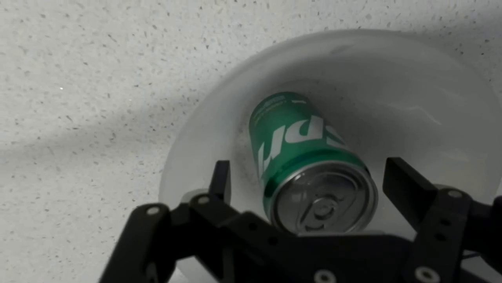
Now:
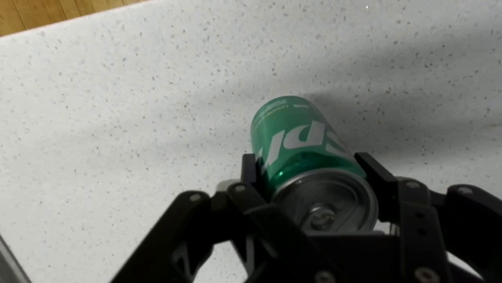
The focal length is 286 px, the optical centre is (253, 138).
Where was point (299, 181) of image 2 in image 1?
moved
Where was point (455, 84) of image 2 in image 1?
out of view
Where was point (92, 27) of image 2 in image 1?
out of view
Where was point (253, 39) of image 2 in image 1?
out of view
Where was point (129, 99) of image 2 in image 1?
out of view
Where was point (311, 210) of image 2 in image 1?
moved
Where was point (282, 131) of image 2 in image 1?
moved
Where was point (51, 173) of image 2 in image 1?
out of view
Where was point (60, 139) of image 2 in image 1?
out of view
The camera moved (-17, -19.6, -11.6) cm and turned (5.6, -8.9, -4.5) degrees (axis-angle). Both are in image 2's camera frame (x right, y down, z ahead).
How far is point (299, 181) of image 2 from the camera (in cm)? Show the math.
Match in image 1: it moved, so can't triangulate
Depth by eye ≈ 13.1 cm
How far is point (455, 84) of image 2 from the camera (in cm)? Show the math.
Match in image 1: out of view, so can't triangulate
Depth by eye ≈ 24.3 cm
